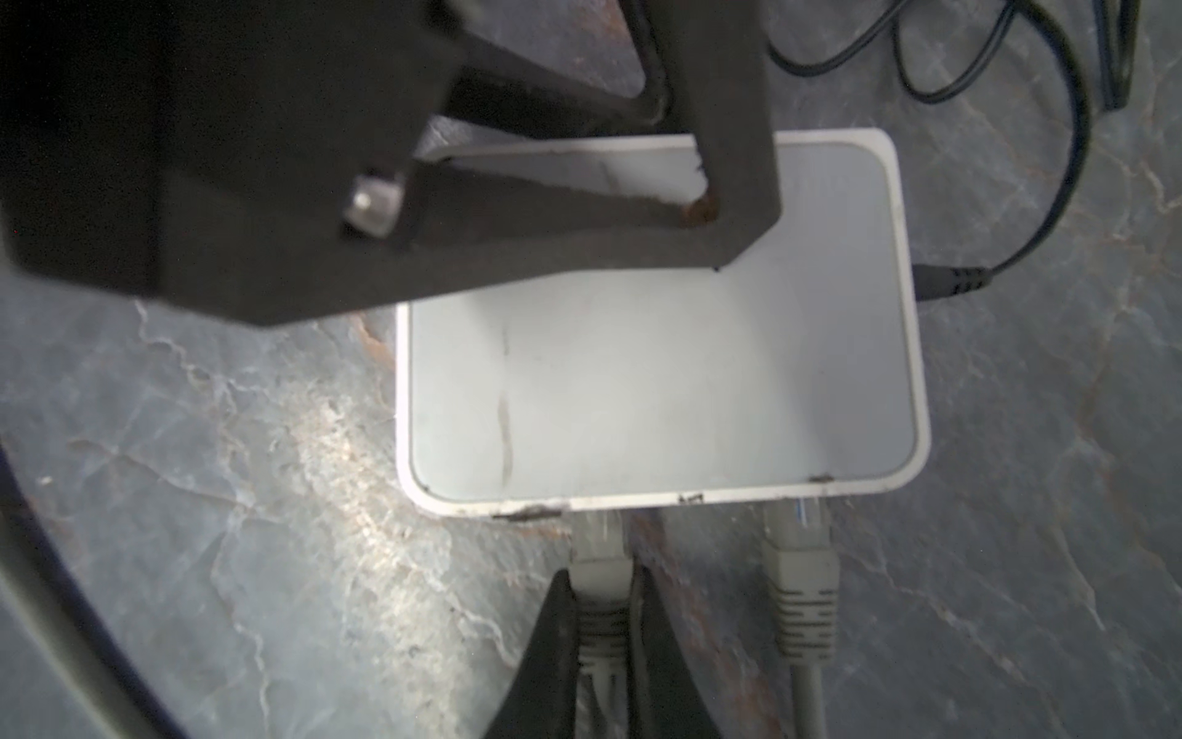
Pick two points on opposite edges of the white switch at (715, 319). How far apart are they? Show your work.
True size ≈ 10.4 cm
Edge pixels: (396, 339), (916, 307)
Apparent size = √((916 − 396)² + (339 − 307)²) = 521 px
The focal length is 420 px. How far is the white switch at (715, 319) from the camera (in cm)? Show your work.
Distance from the camera = focal length × true size / apparent size = 420 × 10.4 / 521 = 8.4 cm
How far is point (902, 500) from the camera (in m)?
0.102
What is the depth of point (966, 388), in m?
0.105
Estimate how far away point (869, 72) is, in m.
0.113
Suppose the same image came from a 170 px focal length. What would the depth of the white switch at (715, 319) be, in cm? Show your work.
Distance from the camera = focal length × true size / apparent size = 170 × 10.4 / 521 = 3.4 cm
